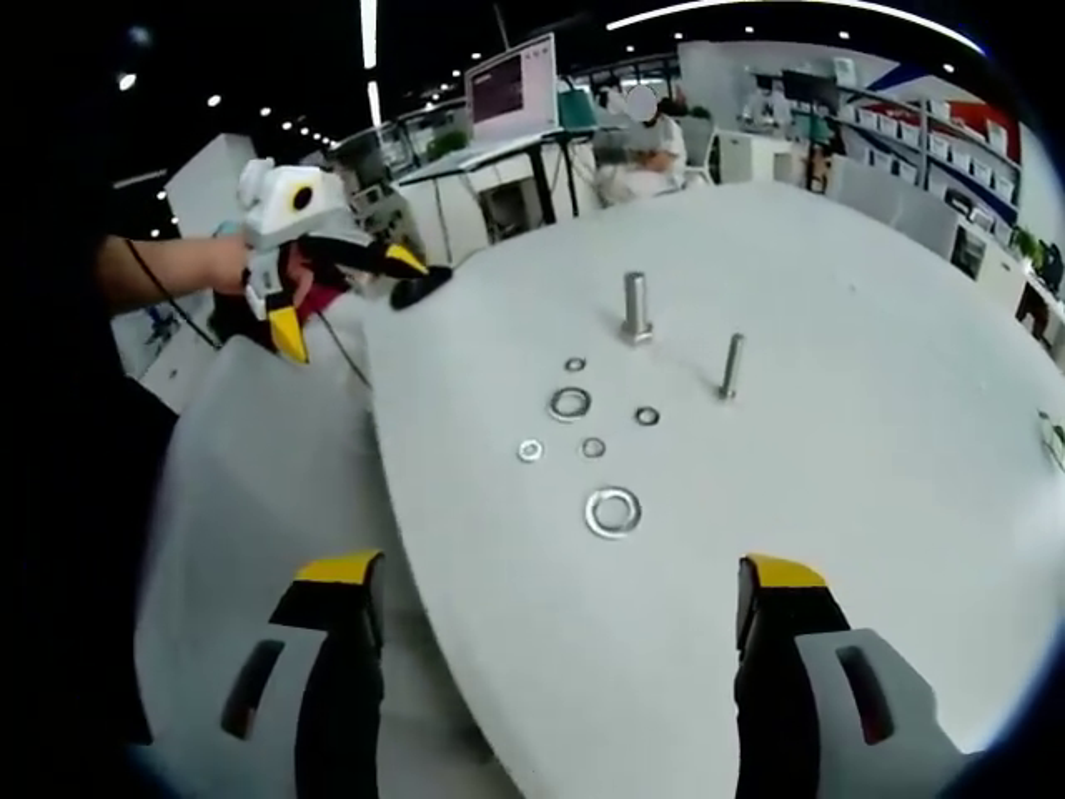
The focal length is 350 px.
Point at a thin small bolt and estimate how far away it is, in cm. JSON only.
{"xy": [738, 337], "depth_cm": 20.9}
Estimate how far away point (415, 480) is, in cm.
25.5
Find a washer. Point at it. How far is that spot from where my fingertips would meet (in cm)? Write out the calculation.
Where the fingertips would meet: at (555, 569), depth: about 12.5 cm
Washer: at (608, 531), depth: about 20.0 cm
Ahead = object depth - fingertip depth = 20.0 - 12.5 = 7.5 cm
Right of the fingertips: about 3.4 cm
Down from the fingertips: about 1.2 cm
Straight-line distance = sqrt(ahead^2 + right^2 + down^2) = sqrt(7.5^2 + 3.4^2 + 1.2^2) = 8.3 cm
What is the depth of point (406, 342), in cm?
40.0
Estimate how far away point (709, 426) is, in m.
0.24
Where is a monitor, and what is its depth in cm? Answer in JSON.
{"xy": [520, 115], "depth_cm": 58.4}
